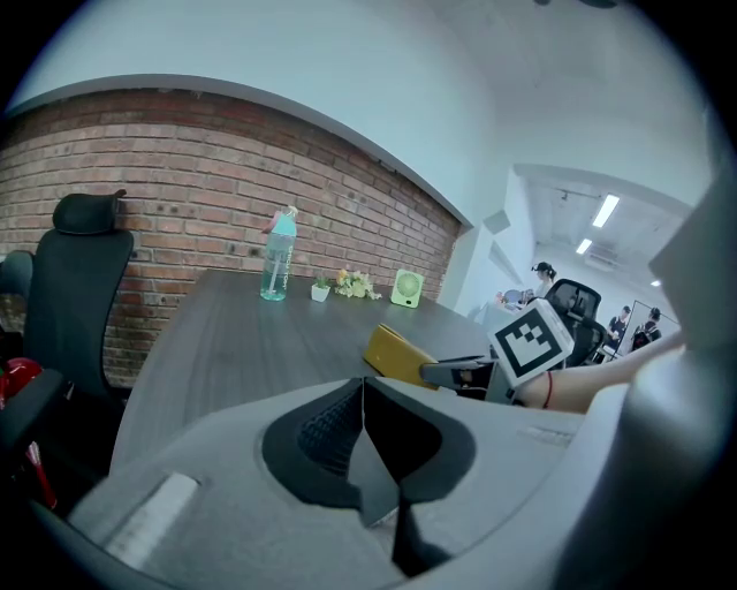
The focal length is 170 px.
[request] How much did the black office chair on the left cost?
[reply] The photo doesn't show what the chair cost, so I can't tell.
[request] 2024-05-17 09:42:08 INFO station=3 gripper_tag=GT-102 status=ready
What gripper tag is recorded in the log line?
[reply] The gripper tag recorded is GT-102.
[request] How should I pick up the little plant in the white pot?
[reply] Hold it gently by the pot rather than the leaves, and keep it level so nothing spills.
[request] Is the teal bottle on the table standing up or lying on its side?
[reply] The teal bottle is standing upright.
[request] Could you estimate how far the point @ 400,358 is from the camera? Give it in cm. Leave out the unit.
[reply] 28.7
